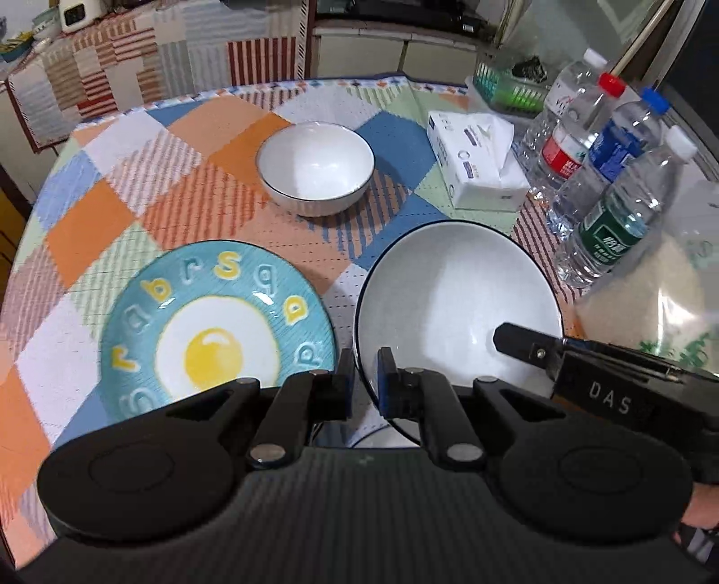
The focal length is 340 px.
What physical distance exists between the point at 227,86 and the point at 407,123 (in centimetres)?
100.6

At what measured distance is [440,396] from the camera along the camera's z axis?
0.086m

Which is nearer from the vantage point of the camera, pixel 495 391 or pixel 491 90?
pixel 495 391

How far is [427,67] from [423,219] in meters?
1.147

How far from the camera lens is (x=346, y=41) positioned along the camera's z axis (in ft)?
3.341

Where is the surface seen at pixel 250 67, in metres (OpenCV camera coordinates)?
(-0.427, -0.795, 1.034)

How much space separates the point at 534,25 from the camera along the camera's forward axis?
1354 mm

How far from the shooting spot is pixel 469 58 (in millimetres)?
1134

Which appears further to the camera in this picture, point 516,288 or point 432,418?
point 516,288

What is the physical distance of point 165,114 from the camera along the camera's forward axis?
42.9 centimetres

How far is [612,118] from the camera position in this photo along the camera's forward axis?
0.249m

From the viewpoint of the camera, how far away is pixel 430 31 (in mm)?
1046

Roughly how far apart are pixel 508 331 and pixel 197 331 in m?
0.238

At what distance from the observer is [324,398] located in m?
0.097

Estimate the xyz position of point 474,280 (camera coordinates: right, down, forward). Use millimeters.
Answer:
(66, 2, 192)

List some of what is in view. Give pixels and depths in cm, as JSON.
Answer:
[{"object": "table", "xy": [135, 201], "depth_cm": 34.3}, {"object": "white tissue box", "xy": [475, 156], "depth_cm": 35.6}]

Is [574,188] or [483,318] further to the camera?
[574,188]

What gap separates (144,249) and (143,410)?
0.598 ft
